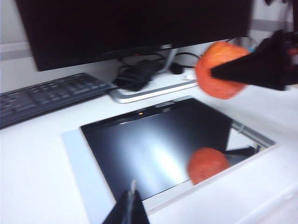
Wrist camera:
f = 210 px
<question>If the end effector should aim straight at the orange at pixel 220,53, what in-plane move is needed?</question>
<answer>right 0.091 metres, then up 0.016 metres</answer>
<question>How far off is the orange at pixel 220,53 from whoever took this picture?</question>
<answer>0.262 metres</answer>
